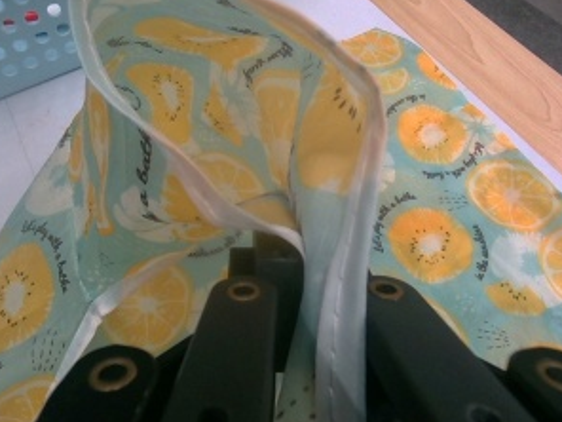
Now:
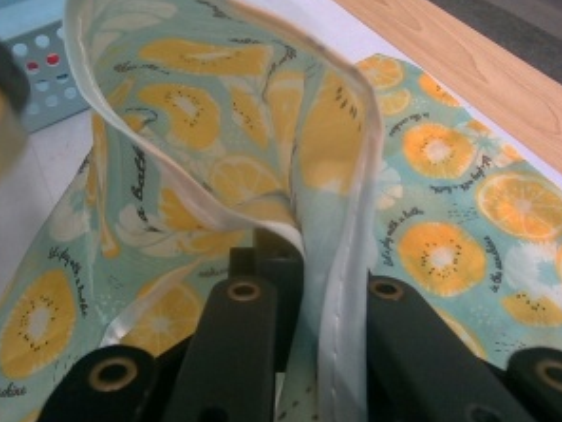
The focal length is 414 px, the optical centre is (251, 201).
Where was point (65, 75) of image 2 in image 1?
[45, 34]
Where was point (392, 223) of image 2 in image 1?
[383, 208]
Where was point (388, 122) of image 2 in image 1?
[384, 102]
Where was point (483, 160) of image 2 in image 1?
[475, 147]
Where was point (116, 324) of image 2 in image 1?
[101, 301]
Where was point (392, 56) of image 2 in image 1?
[390, 31]
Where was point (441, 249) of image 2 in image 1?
[430, 236]
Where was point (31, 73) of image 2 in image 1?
[8, 30]
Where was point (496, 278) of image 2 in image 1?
[482, 267]
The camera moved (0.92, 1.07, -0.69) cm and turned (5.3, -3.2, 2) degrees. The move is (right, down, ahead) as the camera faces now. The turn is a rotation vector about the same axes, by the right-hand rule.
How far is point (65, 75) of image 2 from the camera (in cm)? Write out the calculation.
In image 1: (45, 34)
Lens distortion: small
Without the rotation = (45, 34) rotated by (-5.3, 3.2, -2) degrees = (74, 87)
Parallax in y = 87 - 75 = 12 px
Pixels from centre = 87 - 201 = -114 px
Depth = (focal length * move down - pixels from centre * move ahead) / parallax = (414 * 1.07 - (-114) * (-0.69)) / 12 = (442.98 - 78.66) / 12 = 364.32 / 12 = 30.4 cm
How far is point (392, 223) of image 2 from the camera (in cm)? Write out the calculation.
In image 1: (383, 208)
Lens distortion: small
Without the rotation = (383, 208) rotated by (-5.3, 3.2, -2) degrees = (411, 242)
Parallax in x = 411 - 392 = 19 px
Pixels from centre = 411 - 251 = 160 px
Depth = (focal length * move right - pixels from centre * move ahead) / parallax = (414 * 0.92 - 160 * (-0.69)) / 19 = (380.88 - (-110.4)) / 19 = 491.28 / 19 = 25.9 cm
